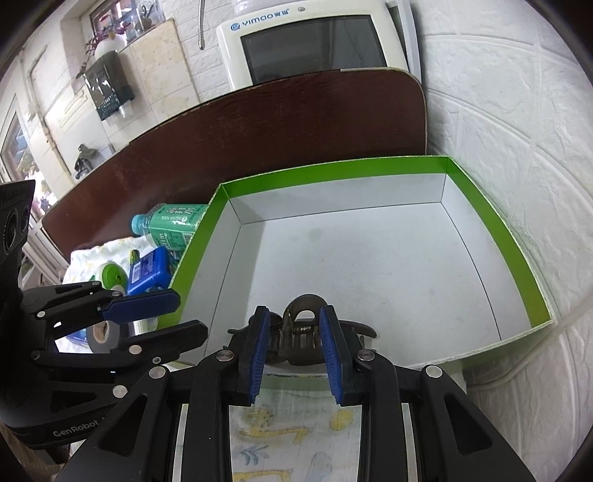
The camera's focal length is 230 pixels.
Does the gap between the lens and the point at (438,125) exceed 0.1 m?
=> Yes.
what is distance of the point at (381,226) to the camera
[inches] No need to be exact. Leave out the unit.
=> 9
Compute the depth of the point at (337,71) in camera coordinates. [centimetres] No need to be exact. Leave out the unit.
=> 16
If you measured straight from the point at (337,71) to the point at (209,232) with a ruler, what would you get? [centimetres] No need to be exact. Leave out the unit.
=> 21
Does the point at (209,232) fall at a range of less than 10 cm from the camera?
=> No.
